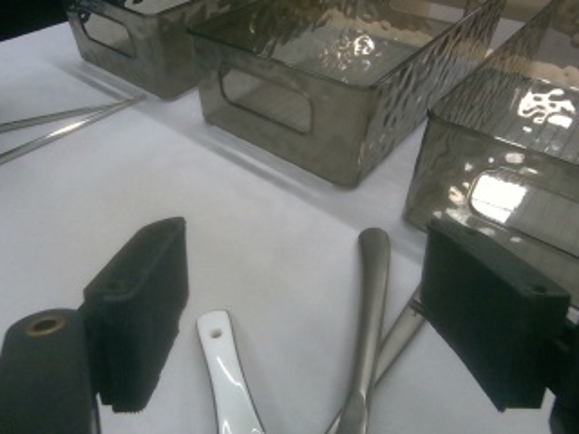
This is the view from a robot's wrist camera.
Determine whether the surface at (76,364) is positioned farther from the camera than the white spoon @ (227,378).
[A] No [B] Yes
[A]
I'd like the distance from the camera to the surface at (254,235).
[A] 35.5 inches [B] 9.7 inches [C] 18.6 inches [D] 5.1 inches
[B]
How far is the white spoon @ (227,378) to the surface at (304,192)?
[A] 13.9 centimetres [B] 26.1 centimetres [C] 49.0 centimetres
[A]
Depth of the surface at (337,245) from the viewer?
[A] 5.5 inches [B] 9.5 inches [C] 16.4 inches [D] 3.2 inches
[B]
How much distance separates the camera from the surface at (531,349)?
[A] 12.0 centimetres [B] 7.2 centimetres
[B]
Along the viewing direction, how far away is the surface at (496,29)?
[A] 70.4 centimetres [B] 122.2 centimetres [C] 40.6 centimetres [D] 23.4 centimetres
[C]
